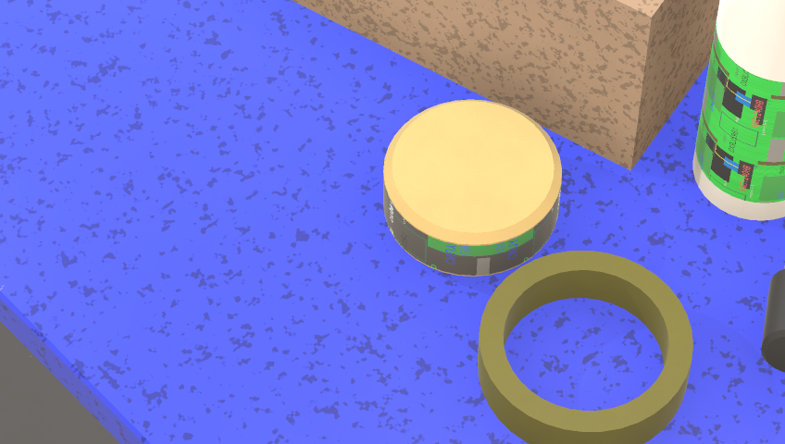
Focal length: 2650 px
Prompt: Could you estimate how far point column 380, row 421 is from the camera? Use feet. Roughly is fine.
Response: 4 feet

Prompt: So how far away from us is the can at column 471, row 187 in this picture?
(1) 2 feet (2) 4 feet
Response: 2

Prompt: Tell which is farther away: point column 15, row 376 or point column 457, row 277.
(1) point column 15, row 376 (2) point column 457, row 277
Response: 1

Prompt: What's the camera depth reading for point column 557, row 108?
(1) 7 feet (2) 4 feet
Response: 2

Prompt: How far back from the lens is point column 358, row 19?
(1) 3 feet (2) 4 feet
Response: 2

